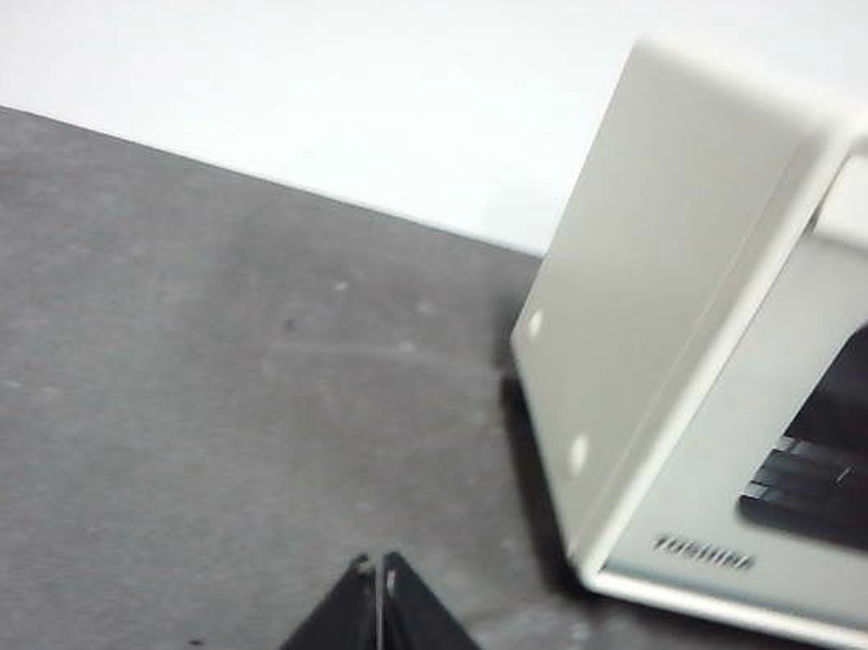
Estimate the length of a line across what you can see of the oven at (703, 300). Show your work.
True size: about 21.9 cm
Endpoints: (703, 58), (703, 616)
Apparent size = 616 - 58 = 558 px
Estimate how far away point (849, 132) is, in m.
0.205
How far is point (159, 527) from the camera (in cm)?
28.7
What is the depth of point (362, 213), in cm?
67.8
